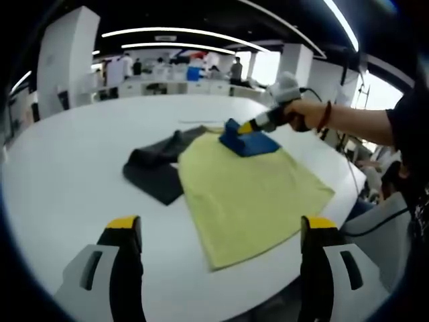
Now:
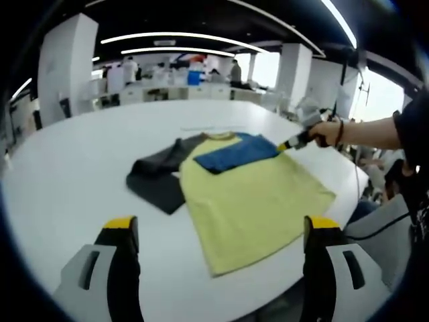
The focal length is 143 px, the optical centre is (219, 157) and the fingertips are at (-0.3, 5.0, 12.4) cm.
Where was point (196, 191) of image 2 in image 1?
[195, 183]
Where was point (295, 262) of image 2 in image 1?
[294, 258]
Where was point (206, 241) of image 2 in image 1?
[205, 234]
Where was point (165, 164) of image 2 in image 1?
[163, 154]
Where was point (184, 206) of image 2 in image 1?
[182, 198]
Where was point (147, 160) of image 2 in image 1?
[145, 150]
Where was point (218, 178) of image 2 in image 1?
[217, 171]
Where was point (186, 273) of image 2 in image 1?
[183, 267]
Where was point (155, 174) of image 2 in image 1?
[152, 164]
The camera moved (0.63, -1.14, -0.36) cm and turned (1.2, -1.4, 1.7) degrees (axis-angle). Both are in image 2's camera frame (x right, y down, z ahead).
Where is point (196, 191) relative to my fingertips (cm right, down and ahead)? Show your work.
Match in image 1: (195, 183)
Lens distortion: small
With the camera's turn undone = (195, 183) rotated by (-1.2, 1.4, -1.7) degrees = (199, 187)
Shift in y = 187 - 191 = -4 px, too small to triangulate
Depth by eye: about 28.5 cm
Right of the camera: about -4.7 cm
Down from the camera: about 6.9 cm
Offset = (right, down, depth) - fingertips = (-4.7, 6.9, 28.5) - (-0.3, 5.0, 12.4) = (-4.4, 1.9, 16.1) cm
Between the fingers? no
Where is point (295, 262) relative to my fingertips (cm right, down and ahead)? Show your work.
Match in image 1: (294, 258)
Lens distortion: too large to triangulate
Depth by eye: about 16.5 cm
Right of the camera: about 12.8 cm
Down from the camera: about 17.6 cm
Offset = (right, down, depth) - fingertips = (12.8, 17.6, 16.5) - (-0.3, 5.0, 12.4) = (13.1, 12.6, 4.1) cm
Between the fingers? no
